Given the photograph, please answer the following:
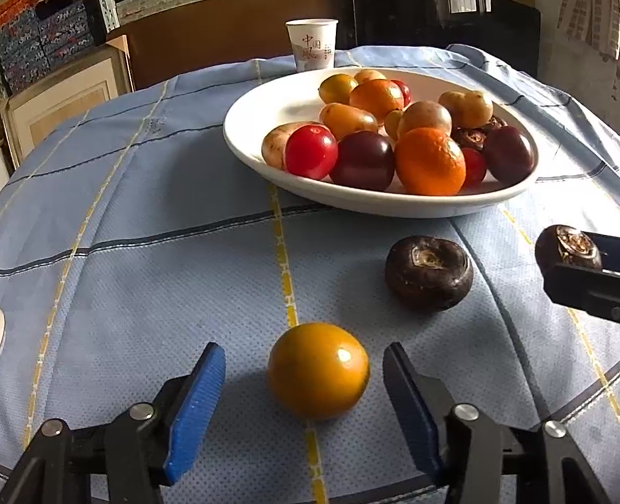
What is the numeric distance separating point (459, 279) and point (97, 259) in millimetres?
219

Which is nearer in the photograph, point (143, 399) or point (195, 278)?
point (143, 399)

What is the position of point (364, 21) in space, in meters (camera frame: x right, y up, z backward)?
(0.203, 0.853, -0.953)

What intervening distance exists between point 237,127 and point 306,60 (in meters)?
0.243

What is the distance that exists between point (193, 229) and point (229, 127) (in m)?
0.079

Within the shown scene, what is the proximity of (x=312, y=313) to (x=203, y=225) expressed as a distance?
9.6 centimetres

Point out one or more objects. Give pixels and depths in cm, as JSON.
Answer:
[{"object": "yellow fruit", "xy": [318, 371], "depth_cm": 9.9}, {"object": "blue tablecloth", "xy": [141, 218], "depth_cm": 21.1}, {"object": "paper cup", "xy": [312, 44], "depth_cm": 36.9}, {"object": "white bowl", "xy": [256, 108], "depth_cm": 26.0}]

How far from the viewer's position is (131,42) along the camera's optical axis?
0.883 m

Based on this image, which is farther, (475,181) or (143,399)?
(475,181)

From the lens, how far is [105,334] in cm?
14.7

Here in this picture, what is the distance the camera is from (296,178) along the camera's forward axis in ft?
0.537

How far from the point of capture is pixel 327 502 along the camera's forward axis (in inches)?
3.65

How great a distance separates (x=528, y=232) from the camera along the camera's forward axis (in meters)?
0.181

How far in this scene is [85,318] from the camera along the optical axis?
15.5 centimetres

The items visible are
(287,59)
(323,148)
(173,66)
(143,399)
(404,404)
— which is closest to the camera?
(404,404)

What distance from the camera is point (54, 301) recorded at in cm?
16.4

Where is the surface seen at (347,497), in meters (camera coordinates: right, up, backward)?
(0.015, -0.091, -0.094)

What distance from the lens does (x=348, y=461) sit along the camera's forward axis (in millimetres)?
104
